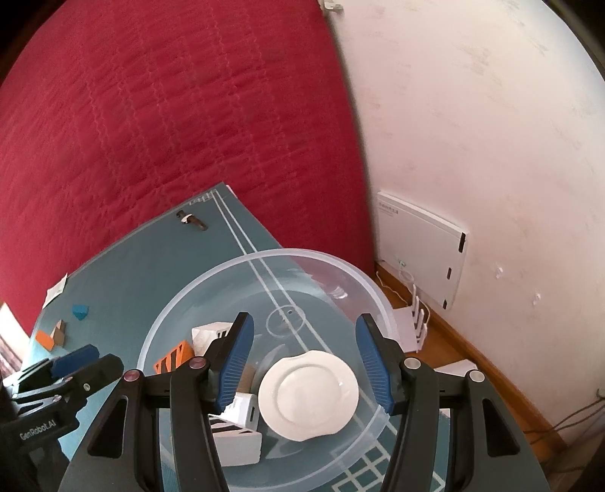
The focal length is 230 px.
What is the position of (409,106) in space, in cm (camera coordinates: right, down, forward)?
(30.2, -41.8, 50.6)

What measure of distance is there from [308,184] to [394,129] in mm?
345

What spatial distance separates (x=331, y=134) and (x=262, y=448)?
2.686 ft

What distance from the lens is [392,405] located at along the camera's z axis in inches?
2.40

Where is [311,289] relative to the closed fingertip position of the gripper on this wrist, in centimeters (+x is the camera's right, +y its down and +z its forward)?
(0.8, -0.3, 10.2)

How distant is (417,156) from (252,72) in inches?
21.63

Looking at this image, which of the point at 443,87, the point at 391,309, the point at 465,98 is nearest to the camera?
the point at 391,309

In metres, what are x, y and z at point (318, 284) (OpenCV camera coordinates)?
(0.016, 0.029, 0.229)

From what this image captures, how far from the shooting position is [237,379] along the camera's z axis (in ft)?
0.28

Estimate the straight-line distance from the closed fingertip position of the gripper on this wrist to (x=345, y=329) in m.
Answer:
0.07

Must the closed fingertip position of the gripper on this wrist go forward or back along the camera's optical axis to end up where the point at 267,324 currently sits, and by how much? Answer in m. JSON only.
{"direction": "forward", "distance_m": 0.083}

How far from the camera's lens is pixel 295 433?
111mm

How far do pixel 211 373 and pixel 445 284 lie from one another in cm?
80.3

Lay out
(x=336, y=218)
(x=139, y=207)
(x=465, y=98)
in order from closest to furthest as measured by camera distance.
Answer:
1. (x=465, y=98)
2. (x=139, y=207)
3. (x=336, y=218)

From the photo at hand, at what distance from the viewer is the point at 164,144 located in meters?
0.52

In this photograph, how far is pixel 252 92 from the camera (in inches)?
21.61

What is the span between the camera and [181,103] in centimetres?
48.0

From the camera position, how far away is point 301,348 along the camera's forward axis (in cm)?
18.3

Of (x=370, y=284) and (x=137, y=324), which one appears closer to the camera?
(x=370, y=284)

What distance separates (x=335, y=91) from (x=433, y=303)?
856 millimetres

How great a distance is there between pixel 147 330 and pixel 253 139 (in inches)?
23.13

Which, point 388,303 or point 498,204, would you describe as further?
point 498,204

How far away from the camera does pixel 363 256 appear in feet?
3.39

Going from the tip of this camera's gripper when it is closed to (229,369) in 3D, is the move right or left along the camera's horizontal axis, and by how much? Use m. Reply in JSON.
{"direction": "left", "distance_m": 0.029}

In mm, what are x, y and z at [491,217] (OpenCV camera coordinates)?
(474, -97, 434)

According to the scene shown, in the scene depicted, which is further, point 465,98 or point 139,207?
point 139,207

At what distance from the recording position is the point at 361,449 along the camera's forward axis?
0.09 meters
